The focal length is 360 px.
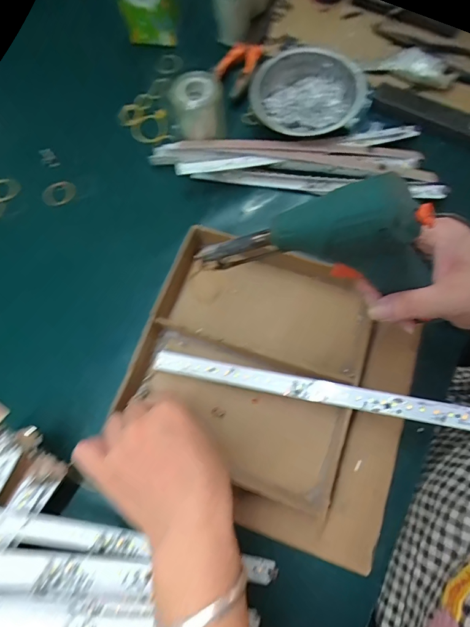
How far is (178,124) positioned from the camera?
423mm

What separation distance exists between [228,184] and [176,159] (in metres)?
0.068

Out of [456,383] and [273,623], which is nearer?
[273,623]

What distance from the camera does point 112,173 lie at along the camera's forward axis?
0.451 metres

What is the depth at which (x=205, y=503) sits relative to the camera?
0.238 metres

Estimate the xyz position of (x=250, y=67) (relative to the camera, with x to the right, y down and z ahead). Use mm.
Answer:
(19, -317, 464)

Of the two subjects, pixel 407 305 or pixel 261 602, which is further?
pixel 261 602

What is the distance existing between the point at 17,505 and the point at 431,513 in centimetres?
32.5

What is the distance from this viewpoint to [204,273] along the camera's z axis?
38.1cm

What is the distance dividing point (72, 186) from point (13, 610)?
419mm

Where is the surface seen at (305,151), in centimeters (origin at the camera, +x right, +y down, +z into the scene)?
(8.1, -18.6, 41.4)

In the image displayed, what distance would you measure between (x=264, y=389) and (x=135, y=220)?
259 mm

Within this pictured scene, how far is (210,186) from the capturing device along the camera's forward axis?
0.431m

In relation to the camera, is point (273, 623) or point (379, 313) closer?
point (379, 313)

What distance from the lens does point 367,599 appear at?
0.300 metres

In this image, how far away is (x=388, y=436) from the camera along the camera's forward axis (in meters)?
0.333

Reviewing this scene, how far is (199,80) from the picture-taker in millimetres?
390

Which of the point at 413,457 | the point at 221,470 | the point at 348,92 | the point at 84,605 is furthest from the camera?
the point at 348,92

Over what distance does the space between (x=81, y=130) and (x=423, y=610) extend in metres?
0.570

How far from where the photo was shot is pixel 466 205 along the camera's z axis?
1.443ft

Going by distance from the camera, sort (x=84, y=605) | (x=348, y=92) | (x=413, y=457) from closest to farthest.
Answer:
(x=84, y=605) < (x=413, y=457) < (x=348, y=92)

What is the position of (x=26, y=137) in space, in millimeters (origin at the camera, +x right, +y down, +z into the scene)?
(-271, -230, 470)

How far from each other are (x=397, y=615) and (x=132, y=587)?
206mm
